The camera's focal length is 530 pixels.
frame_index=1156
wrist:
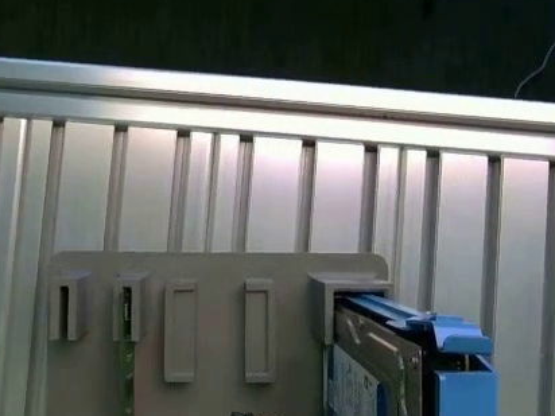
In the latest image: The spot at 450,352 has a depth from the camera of 183 millimetres.
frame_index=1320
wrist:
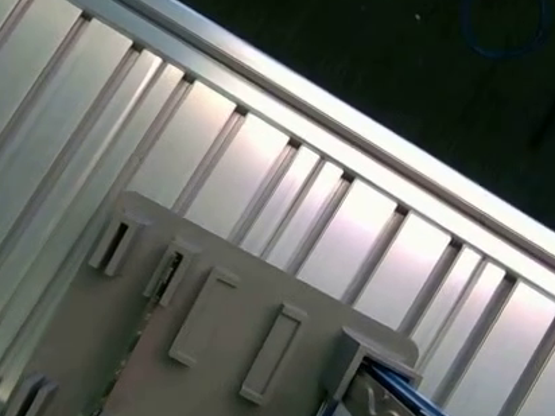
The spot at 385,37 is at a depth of 1096 millimetres.
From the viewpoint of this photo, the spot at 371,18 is 1093 millimetres away.
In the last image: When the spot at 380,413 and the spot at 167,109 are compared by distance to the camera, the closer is the spot at 380,413.
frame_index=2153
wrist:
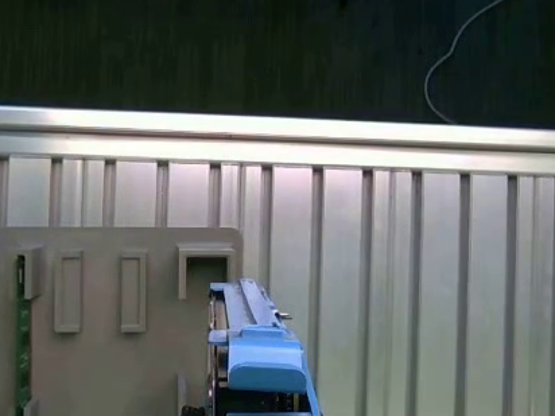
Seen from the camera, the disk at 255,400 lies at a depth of 118 millimetres.
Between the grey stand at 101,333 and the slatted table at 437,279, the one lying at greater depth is the slatted table.
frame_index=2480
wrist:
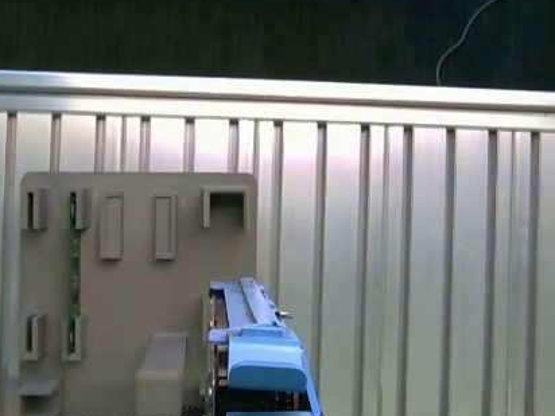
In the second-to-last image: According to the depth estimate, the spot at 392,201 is 430 millimetres from the camera.
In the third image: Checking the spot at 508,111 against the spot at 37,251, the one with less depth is the spot at 37,251.
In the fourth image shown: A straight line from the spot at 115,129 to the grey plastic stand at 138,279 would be 134 millimetres long.
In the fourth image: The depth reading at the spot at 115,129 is 462 millimetres.
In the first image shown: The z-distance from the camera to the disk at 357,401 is 251 millimetres.
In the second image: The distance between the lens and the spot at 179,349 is 310 millimetres.
